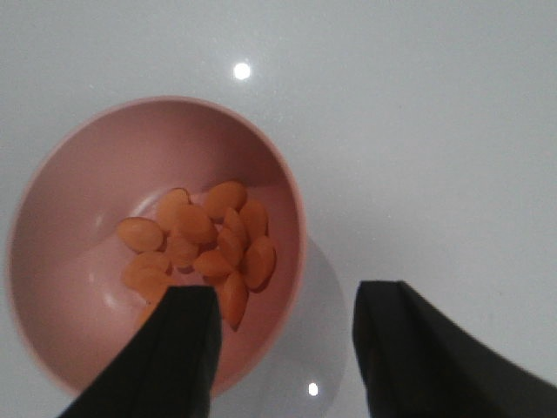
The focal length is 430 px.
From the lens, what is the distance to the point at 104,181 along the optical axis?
0.209 meters

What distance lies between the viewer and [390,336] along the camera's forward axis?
0.090m

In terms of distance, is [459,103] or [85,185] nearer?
[85,185]

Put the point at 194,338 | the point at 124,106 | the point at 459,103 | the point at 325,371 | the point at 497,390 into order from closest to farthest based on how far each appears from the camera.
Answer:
1. the point at 497,390
2. the point at 194,338
3. the point at 124,106
4. the point at 325,371
5. the point at 459,103

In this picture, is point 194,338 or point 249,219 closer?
point 194,338

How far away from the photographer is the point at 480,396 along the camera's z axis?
0.066m

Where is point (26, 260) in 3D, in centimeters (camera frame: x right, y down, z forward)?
(-11.1, 2.7, 19.2)

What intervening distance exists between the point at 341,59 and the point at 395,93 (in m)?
0.037

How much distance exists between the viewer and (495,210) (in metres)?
0.221

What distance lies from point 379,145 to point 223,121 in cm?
9.2

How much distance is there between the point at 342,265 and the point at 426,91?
0.108 m

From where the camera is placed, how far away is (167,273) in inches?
8.85

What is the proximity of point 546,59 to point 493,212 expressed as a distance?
92 millimetres

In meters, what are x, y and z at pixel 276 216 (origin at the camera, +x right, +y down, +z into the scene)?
(0.000, 0.008, 0.206)

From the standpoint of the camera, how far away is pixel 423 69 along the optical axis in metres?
0.243

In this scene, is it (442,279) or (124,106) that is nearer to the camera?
(124,106)

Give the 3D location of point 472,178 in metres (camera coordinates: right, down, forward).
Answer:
(0.103, -0.011, 0.227)

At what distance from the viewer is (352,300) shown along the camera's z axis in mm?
221

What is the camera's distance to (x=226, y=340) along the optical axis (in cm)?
19.9

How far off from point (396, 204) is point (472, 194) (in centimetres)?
3.9

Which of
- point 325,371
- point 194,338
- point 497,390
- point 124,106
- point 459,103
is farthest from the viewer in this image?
point 459,103

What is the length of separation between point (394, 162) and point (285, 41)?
9.8 cm

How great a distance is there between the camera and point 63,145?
19.3 cm
